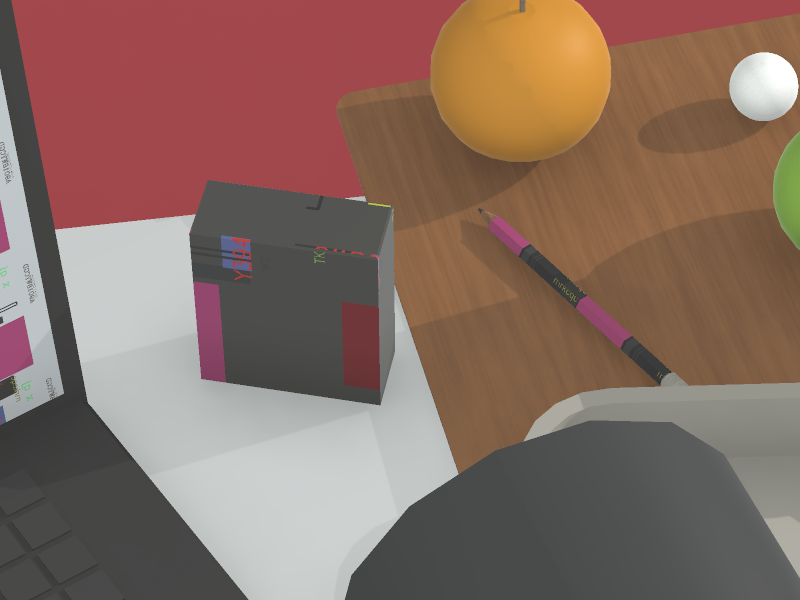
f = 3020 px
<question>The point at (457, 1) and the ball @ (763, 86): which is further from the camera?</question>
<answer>The point at (457, 1) is farther.</answer>
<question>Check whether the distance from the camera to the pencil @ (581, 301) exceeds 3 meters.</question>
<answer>No.</answer>
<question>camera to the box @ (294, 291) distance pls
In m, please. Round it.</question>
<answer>Depth: 1.12 meters.</answer>
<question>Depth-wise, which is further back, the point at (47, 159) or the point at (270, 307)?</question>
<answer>The point at (47, 159) is further.</answer>
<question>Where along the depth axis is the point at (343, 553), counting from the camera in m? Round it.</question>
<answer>It's 1.11 meters away.</answer>
